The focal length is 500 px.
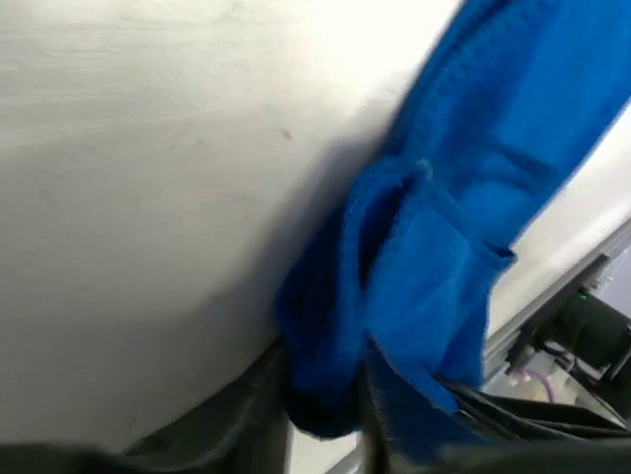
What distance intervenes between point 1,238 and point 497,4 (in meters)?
0.120

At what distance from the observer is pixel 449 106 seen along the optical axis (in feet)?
0.437

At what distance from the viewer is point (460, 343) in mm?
219

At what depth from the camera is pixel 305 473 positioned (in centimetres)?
23.2

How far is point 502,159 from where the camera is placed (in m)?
0.169

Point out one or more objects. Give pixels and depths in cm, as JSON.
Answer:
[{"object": "blue towel", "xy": [512, 133], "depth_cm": 16.5}]

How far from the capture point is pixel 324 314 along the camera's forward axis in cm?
12.8

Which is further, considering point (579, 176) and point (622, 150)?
point (622, 150)

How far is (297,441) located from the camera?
20.2cm

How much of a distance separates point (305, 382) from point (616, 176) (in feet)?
1.148

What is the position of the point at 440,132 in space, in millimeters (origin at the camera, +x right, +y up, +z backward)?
(35, 29, -137)

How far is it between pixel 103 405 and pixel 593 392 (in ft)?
1.601

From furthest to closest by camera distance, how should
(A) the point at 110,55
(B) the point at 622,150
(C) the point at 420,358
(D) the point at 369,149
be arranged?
(B) the point at 622,150
(C) the point at 420,358
(D) the point at 369,149
(A) the point at 110,55

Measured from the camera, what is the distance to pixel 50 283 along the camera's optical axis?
0.084 meters

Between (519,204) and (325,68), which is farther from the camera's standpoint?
(519,204)

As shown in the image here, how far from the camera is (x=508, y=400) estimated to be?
202mm

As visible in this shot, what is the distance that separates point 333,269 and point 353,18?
0.059 m

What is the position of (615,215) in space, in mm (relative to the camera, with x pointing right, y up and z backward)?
(304, 22, -483)
